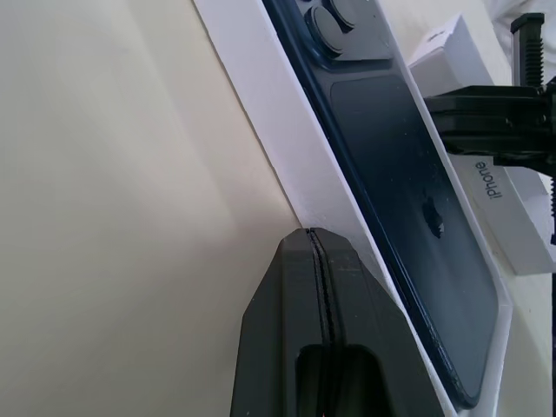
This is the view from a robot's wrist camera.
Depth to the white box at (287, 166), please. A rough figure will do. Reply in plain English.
Approximately 101 millimetres.
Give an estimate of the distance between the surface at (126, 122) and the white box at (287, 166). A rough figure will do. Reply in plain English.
It comes to 44 millimetres.
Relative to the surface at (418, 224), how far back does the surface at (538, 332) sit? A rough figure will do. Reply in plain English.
About 159 millimetres further away.
